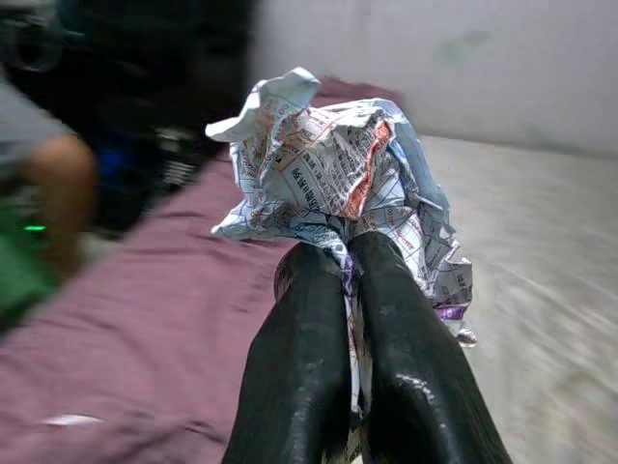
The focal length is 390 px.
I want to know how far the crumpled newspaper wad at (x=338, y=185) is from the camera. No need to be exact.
4 inches
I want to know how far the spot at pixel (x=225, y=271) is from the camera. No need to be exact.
25 inches
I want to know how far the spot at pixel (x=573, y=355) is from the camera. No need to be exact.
22 inches
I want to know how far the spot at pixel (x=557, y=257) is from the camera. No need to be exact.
30 inches
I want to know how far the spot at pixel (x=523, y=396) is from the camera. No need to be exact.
20 inches
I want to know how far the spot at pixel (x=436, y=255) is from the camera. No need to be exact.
5 inches
